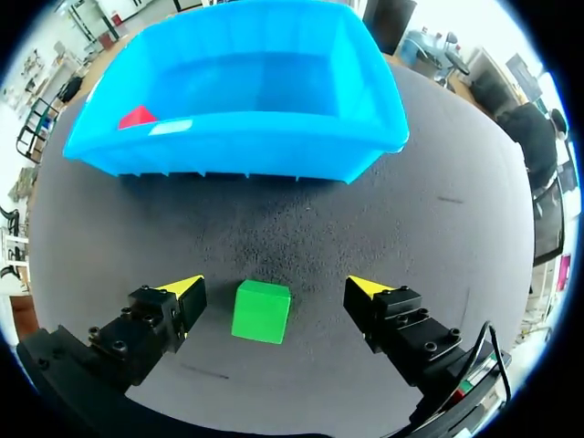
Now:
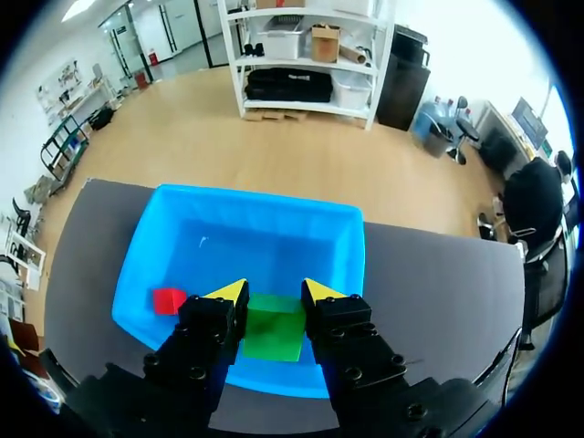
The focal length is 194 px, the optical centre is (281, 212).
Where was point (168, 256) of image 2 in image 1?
[141, 103]
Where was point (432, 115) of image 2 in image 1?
[418, 42]
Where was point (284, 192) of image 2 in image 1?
hidden
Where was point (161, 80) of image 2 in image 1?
[128, 36]
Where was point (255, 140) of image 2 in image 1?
hidden
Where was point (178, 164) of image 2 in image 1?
hidden
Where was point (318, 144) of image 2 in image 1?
hidden
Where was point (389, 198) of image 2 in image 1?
hidden
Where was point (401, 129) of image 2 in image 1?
[385, 52]
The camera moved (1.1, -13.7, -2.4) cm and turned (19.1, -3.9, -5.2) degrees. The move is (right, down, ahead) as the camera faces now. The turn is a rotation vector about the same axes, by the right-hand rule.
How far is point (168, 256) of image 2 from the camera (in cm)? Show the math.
Match in image 1: (141, 103)
Lens distortion: too large to triangulate
Estimated depth ≈ 21.7 cm
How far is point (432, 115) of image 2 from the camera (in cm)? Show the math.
Match in image 1: (418, 42)
Lens distortion: too large to triangulate
Estimated depth ≈ 115.1 cm
